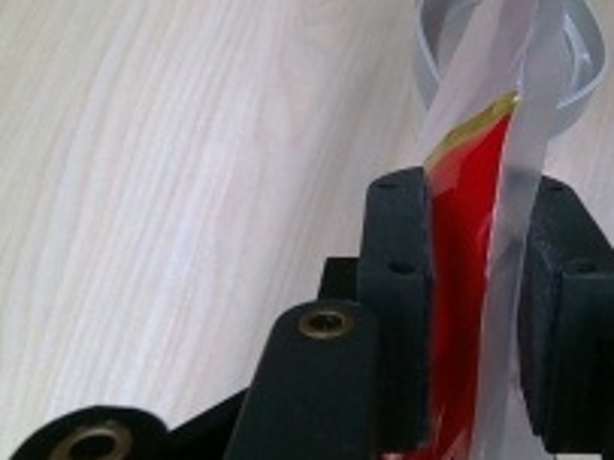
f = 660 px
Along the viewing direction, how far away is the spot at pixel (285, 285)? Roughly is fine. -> The camera is separated from the spot at pixel (285, 285) by 36 cm.
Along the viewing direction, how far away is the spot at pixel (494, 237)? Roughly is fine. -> The camera is separated from the spot at pixel (494, 237) by 9 cm.
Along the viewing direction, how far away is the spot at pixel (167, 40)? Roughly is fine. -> The camera is separated from the spot at pixel (167, 40) by 40 cm.
